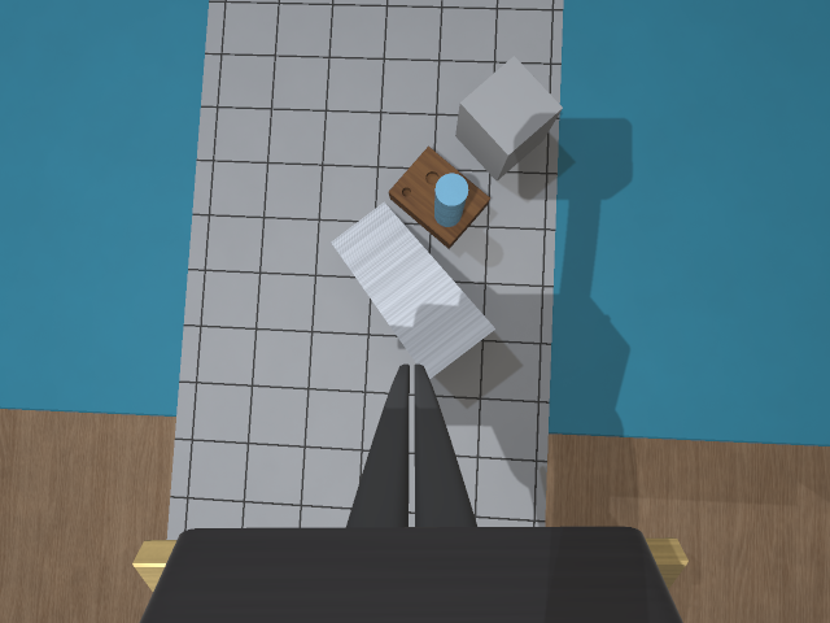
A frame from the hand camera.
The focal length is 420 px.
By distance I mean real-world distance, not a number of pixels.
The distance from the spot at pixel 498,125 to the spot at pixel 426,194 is 8 cm.
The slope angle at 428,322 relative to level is 27°.
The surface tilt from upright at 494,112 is 90°.
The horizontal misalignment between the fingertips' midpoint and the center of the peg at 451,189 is 12 cm.
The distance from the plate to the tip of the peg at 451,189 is 6 cm.
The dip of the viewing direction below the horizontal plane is 87°.
